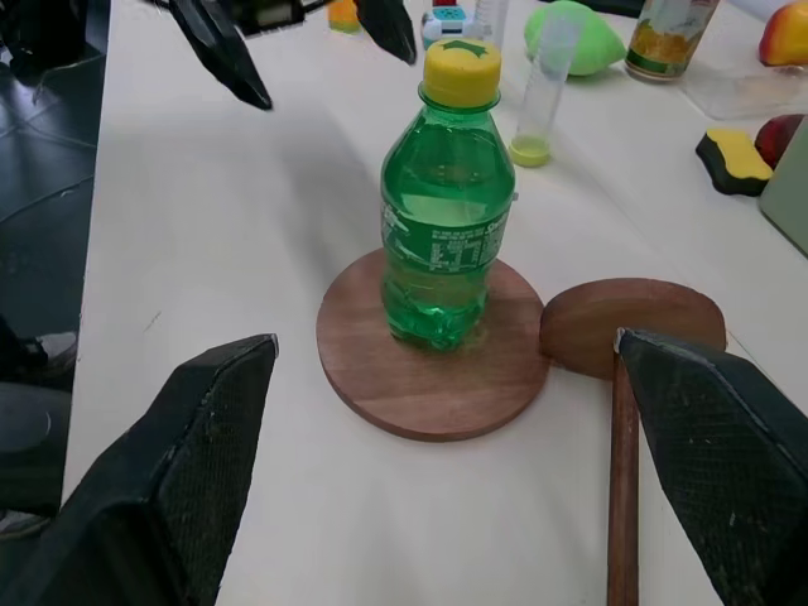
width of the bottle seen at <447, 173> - 5.5 cm
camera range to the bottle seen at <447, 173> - 20.1 cm
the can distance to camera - 48.1 cm
